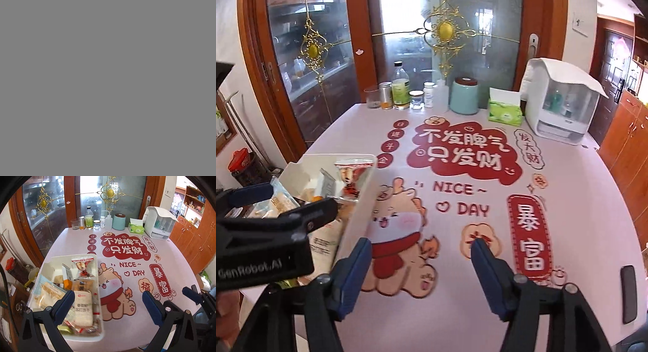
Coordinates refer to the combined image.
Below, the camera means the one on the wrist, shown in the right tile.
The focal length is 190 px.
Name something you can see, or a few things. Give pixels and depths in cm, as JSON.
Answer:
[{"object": "tray", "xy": [362, 203], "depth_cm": 31.0}]

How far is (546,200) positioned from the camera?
16.14 inches

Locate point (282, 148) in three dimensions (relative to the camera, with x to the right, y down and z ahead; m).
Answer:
(-1.071, -0.225, 1.047)

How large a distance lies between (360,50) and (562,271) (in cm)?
97.9

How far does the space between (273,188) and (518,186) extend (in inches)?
19.15

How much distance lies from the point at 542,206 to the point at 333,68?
1007 millimetres

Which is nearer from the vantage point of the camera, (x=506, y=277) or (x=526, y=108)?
(x=506, y=277)

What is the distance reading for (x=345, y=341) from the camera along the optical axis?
193 millimetres

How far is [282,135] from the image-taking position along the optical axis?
0.97m

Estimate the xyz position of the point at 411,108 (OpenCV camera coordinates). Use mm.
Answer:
(-80, -276, 737)

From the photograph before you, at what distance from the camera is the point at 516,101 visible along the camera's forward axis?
64.4 cm

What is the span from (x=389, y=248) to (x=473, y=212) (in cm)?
18.6

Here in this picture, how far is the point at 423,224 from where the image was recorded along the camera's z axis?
367 millimetres

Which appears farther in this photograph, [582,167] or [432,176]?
[582,167]

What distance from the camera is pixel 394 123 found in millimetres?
650

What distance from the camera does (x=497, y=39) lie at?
22.27 inches

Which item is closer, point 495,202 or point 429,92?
point 495,202

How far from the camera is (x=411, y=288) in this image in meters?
0.27
